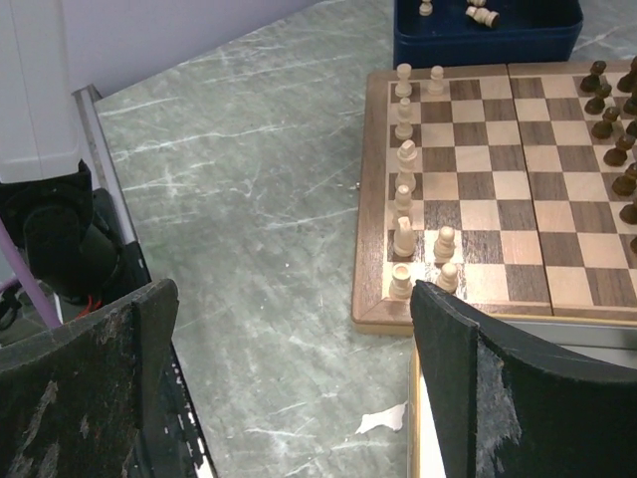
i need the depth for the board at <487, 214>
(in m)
That's 0.359 m.

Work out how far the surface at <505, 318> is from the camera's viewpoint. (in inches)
11.1 in from the camera.

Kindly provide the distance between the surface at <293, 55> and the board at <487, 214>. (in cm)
They're about 33.2 cm apart.

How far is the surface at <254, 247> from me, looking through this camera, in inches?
The surface at <254, 247> sits about 15.9 in away.

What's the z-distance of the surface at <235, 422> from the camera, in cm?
The surface at <235, 422> sits about 32.3 cm away.

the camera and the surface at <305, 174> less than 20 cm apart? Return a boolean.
False

